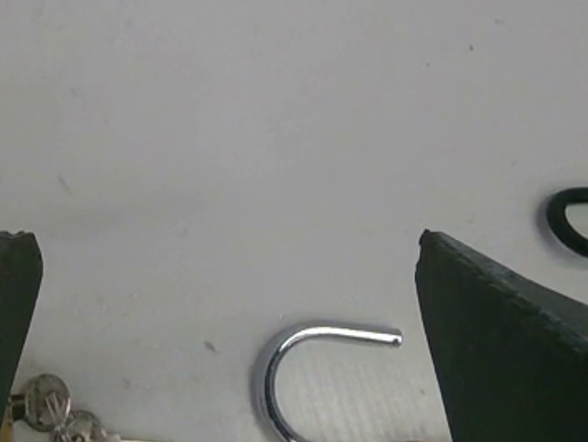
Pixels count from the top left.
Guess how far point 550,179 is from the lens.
That's 33.4 centimeters.
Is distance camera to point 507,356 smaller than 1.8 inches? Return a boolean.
False
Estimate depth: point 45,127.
It's about 27.2 centimeters away.
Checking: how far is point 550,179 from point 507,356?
They're about 25.0 centimeters apart.
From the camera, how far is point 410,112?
32.6 centimeters from the camera.
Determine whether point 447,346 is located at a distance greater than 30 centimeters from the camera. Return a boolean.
False
